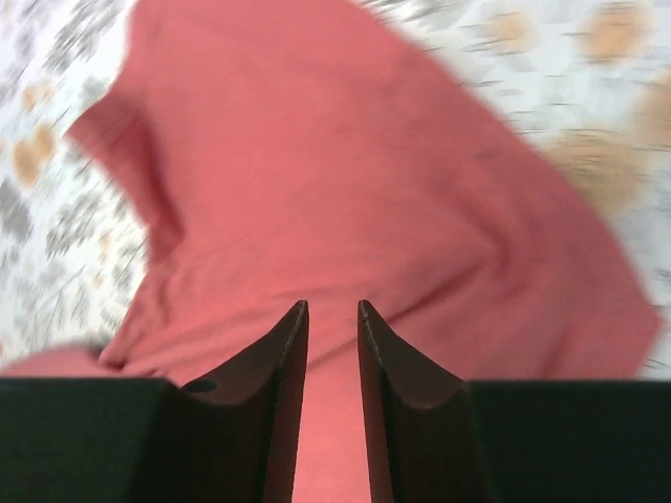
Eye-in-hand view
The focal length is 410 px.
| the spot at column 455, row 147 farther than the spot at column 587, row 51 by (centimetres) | 3.1 |
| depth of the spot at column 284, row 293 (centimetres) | 25.3 |
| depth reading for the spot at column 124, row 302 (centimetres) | 33.5 |
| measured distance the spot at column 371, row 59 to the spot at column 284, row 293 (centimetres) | 13.9 |
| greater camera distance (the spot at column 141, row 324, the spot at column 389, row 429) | spot at column 141, row 324 |
